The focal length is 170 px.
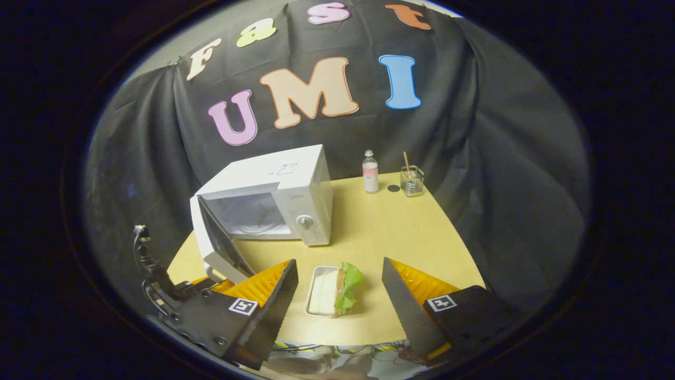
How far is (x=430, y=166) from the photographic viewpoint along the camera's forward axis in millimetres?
757

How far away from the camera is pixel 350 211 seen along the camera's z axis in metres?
0.620

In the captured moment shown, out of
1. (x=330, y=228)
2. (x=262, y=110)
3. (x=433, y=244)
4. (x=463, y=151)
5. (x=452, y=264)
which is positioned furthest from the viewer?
(x=463, y=151)

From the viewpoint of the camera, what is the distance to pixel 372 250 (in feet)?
1.499

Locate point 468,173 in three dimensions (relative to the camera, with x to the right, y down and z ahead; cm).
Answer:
(69.2, -13.0, 70.0)

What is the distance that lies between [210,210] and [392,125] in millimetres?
795

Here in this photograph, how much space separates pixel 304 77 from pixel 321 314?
2.756ft

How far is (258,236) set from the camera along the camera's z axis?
1.753 feet

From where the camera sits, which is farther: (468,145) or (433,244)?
(468,145)

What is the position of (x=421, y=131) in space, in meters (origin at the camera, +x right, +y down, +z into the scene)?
(0.371, -0.319, 0.644)

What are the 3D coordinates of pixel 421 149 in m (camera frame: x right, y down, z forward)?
(0.389, -0.240, 0.700)

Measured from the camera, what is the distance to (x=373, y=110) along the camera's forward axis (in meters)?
0.606

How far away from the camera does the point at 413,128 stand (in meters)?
0.644

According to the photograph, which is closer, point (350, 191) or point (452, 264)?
point (452, 264)

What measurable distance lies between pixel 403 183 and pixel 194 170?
1.187 metres

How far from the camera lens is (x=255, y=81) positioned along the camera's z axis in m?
0.505

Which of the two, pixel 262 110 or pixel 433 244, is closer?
pixel 433 244

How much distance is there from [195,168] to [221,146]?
11.93 inches

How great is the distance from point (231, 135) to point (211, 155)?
0.683 ft

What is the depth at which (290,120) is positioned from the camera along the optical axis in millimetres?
635

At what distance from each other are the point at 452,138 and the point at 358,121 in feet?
1.548

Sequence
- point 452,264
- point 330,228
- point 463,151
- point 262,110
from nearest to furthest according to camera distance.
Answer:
1. point 452,264
2. point 330,228
3. point 262,110
4. point 463,151

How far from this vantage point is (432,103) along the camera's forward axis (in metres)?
0.547
